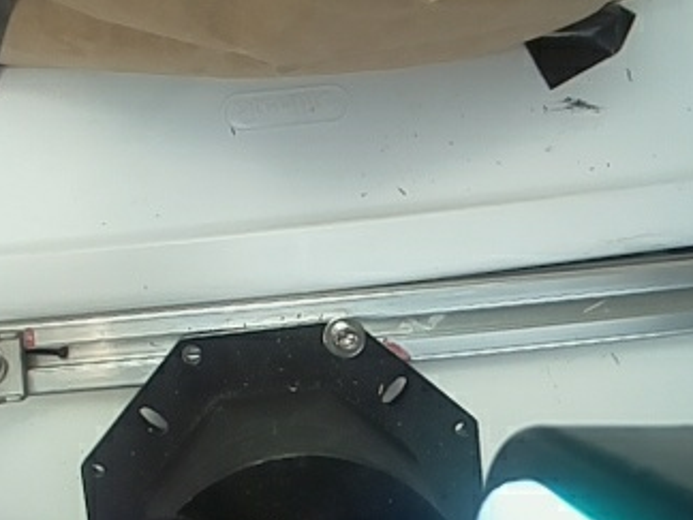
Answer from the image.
nearer item, pixel (x=37, y=379) vs pixel (x=516, y=95): Pixel (x=37, y=379)
Euclidean pixel (x=480, y=112)–the white tray at (x=298, y=172): 3.0 inches
the white tray at (x=298, y=172) distance to camera: 10.8 inches
3D distance between pixel (x=347, y=157) and pixel (x=108, y=262): 4.0 inches
distance camera to pixel (x=108, y=262): 10.1 inches
